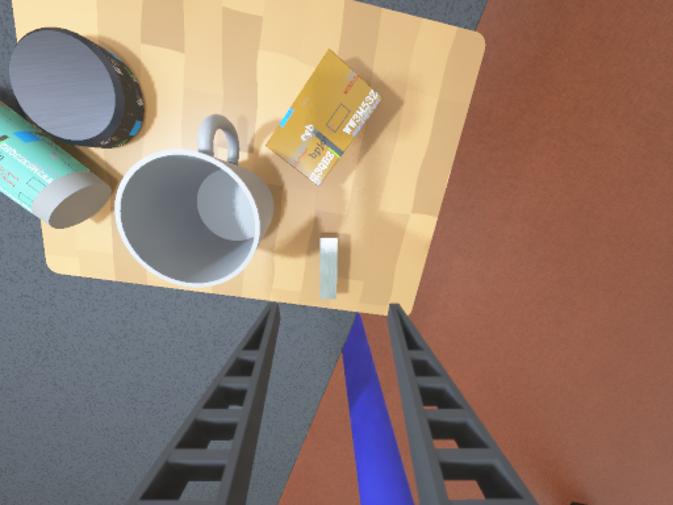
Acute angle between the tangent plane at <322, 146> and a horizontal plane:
0°
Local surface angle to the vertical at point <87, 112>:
90°
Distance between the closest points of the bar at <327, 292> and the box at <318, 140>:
51mm
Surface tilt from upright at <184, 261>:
4°
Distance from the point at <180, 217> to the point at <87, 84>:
121mm
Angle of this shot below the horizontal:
73°
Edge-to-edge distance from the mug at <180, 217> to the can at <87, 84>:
66mm
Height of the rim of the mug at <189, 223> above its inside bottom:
98mm
